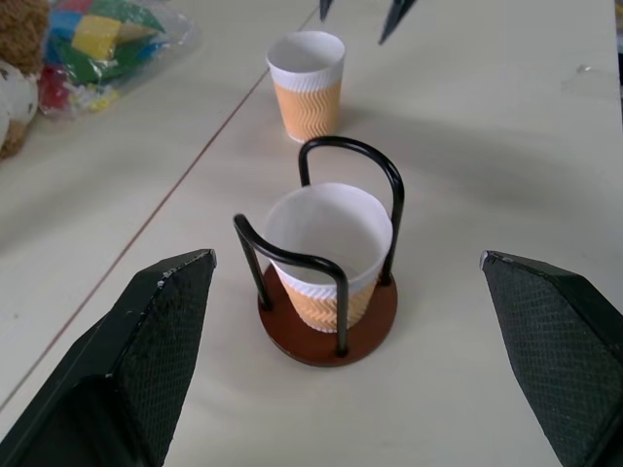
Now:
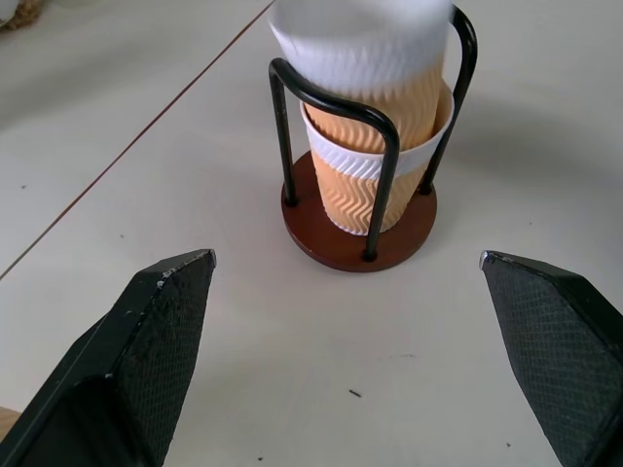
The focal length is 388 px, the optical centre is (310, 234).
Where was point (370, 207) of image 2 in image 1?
[334, 315]
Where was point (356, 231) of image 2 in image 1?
[327, 329]
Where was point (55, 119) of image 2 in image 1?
[43, 244]
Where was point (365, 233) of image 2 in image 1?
[334, 330]
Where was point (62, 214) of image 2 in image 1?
[55, 339]
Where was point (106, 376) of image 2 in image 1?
on the gripper
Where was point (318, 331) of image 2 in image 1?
[303, 429]
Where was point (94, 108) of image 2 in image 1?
[79, 230]
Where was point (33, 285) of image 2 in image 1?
hidden
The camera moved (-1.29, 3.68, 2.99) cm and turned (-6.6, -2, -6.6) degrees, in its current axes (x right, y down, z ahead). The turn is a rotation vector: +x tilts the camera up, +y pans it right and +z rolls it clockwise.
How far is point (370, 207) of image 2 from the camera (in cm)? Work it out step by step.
In image 1: (334, 315)
Lens distortion: small
Corrected for the turn = (334, 315) rotated by (6.6, 2, 6.6) degrees = (340, 272)
Disparity in y = 272 - 207 = 65 px
Pixels from centre = 272 - 234 = 38 px
Depth = (focal length * move down - pixels from centre * move ahead) / disparity = (388 * 3.68 - 38 * 2.99) / 65 = (1427.84 - 113.62) / 65 = 1314.22 / 65 = 20.2 cm
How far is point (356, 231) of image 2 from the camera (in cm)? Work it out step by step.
In image 1: (327, 329)
Lens distortion: small
Corrected for the turn = (327, 329) rotated by (6.6, 2, 6.6) degrees = (332, 285)
Disparity in y = 285 - 231 = 54 px
Pixels from centre = 285 - 234 = 51 px
Depth = (focal length * move down - pixels from centre * move ahead) / disparity = (388 * 3.68 - 51 * 2.99) / 54 = (1427.84 - 152.49) / 54 = 1275.35 / 54 = 23.6 cm
